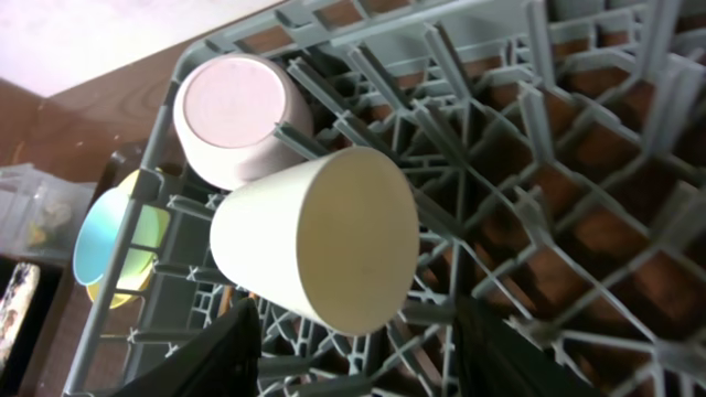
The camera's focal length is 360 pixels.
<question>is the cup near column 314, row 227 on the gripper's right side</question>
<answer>Nope.</answer>
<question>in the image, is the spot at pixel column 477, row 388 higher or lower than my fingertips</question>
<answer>Lower.</answer>
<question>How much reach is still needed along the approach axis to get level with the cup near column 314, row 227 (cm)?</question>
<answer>Roughly 3.7 centimeters.</answer>
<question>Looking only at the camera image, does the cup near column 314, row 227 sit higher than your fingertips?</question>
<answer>Yep.</answer>
